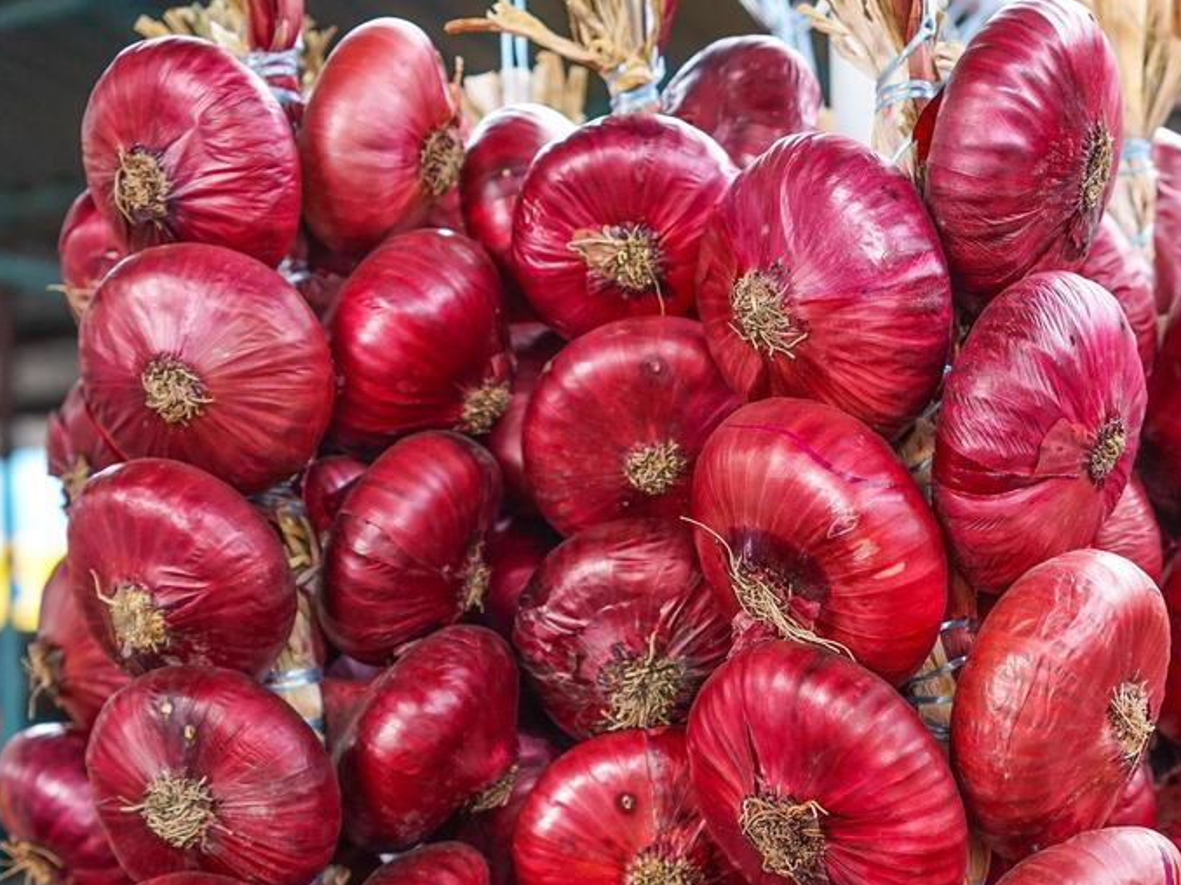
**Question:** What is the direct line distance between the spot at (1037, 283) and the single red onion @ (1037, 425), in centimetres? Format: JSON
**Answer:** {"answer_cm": 4.6}

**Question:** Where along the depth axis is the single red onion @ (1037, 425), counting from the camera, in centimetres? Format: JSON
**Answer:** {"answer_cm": 82.2}

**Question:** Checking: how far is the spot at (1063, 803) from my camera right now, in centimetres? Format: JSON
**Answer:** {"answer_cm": 82.9}

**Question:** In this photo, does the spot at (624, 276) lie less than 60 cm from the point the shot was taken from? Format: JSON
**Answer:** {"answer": false}

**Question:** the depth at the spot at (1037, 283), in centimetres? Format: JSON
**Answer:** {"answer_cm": 83.7}

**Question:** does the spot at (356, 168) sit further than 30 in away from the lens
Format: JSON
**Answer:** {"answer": true}

